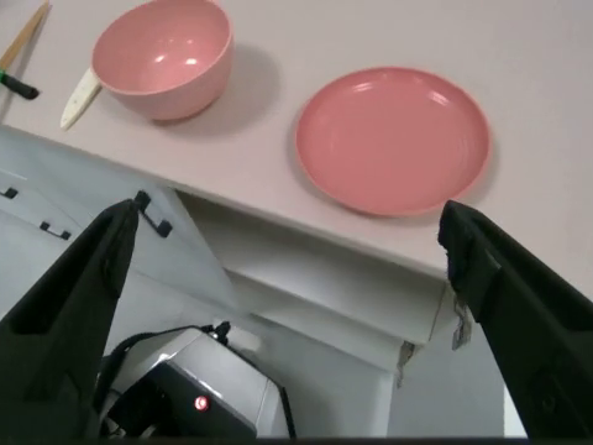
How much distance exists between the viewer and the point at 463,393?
1.337ft

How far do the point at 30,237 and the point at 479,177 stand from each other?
1419 millimetres

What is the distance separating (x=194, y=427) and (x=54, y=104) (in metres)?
0.65

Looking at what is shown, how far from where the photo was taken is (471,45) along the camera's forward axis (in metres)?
0.44

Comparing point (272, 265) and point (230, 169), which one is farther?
point (272, 265)

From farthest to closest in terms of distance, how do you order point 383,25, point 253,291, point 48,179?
point 253,291
point 48,179
point 383,25

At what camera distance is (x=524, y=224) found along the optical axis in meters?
0.34

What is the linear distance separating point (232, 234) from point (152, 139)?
1.168 ft

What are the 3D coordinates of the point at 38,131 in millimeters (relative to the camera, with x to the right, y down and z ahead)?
(-302, -107, 450)

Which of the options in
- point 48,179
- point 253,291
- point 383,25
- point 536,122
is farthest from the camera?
point 253,291

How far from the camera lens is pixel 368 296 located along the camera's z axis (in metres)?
0.68

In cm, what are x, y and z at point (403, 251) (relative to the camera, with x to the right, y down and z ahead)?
(8.6, 2.4, 34.1)

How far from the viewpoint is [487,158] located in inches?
13.73

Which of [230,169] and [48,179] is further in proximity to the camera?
[48,179]

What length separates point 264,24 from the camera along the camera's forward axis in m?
0.49

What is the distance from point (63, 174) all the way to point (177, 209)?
0.715 feet

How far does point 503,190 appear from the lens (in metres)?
0.36

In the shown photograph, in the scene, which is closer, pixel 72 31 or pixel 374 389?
pixel 72 31

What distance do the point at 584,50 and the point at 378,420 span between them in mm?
849

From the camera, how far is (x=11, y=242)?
1298 millimetres

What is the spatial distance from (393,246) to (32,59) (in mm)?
525

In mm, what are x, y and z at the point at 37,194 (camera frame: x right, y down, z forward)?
(-580, -62, 860)

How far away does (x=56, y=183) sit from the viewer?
0.67 metres
